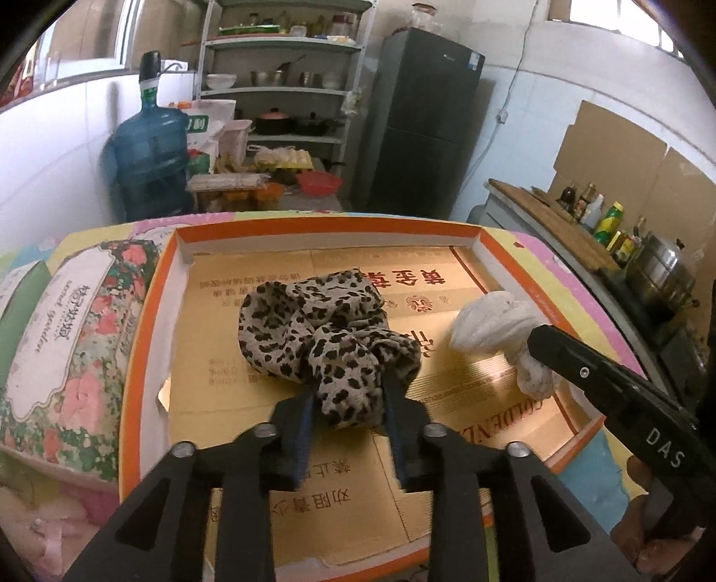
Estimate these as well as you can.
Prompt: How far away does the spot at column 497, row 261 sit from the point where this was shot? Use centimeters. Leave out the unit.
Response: 25.2

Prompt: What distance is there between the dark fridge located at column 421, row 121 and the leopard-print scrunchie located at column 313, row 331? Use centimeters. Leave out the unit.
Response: 179.6

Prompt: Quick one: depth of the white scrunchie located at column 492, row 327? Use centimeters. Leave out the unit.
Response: 15.1

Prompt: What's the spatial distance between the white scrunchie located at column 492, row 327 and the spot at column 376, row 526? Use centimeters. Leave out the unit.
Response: 12.7

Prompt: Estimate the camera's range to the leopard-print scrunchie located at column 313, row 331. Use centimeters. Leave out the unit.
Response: 13.7

